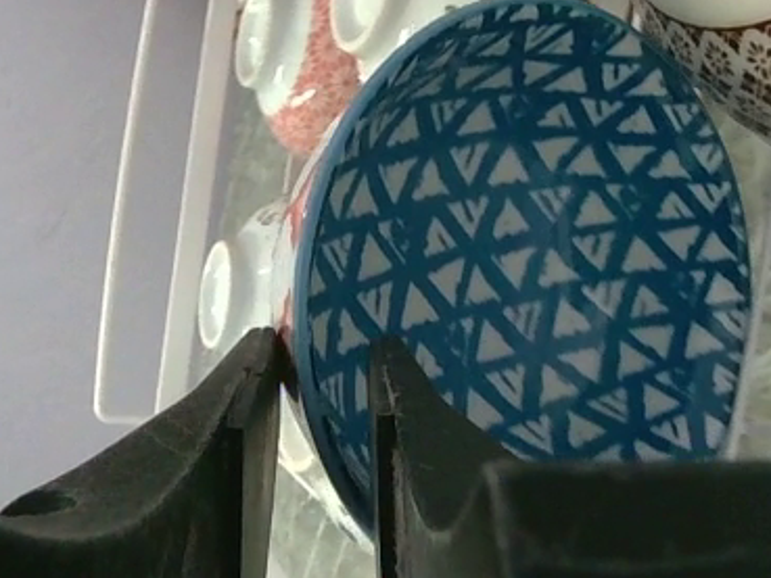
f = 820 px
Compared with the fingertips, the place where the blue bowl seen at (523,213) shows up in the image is higher.
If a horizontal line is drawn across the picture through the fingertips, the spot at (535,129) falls above it.
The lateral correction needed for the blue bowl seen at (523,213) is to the right.
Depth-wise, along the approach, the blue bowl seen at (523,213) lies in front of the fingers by 48 mm.
